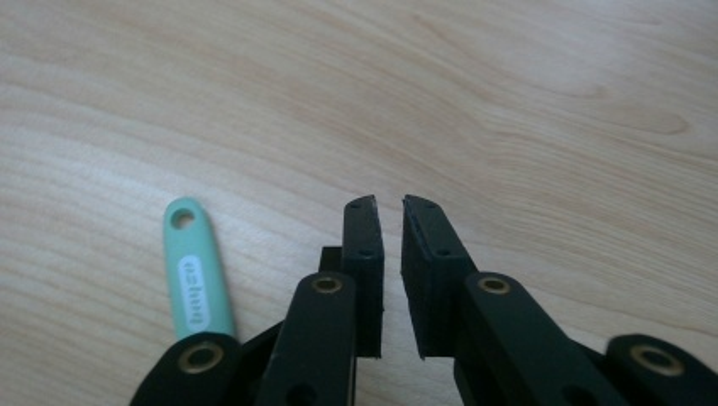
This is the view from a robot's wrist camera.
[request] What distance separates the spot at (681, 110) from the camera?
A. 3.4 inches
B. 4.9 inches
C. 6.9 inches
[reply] C
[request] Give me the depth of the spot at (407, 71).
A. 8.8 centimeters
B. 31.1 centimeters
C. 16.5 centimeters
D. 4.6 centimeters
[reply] C
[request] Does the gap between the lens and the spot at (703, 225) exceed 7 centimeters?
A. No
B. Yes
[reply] B
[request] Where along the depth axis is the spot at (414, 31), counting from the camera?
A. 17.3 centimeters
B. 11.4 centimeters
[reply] A
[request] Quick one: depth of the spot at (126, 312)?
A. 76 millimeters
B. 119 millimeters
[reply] B
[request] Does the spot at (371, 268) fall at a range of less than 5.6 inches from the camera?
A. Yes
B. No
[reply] A
